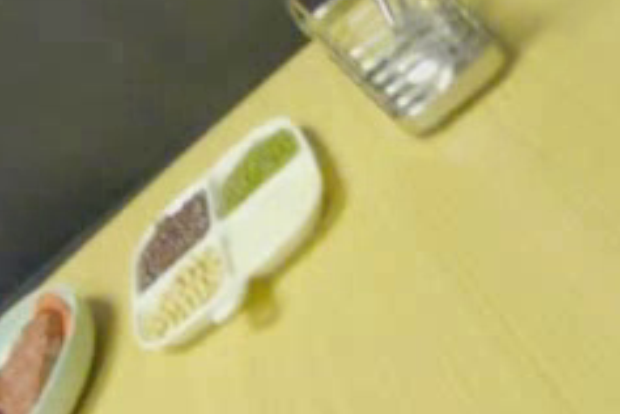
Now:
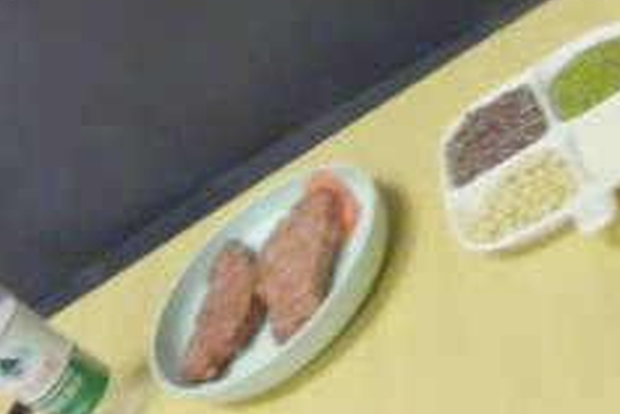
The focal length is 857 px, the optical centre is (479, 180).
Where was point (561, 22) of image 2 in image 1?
[239, 124]
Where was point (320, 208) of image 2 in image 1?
[44, 326]
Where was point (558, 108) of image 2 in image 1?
[220, 208]
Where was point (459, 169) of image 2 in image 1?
[144, 276]
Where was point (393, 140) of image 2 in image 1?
[106, 256]
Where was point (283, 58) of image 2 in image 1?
[21, 186]
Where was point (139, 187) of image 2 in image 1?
out of view
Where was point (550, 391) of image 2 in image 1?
out of view
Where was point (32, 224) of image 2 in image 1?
out of view
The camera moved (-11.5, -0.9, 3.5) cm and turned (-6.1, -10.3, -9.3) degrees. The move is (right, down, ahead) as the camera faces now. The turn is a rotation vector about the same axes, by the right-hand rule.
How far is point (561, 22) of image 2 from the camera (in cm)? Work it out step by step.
In image 1: (239, 124)
Lens distortion: too large to triangulate
Depth: about 66.5 cm
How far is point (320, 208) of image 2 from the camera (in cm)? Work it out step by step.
In image 1: (44, 326)
Lens distortion: too large to triangulate
Depth: about 58.4 cm
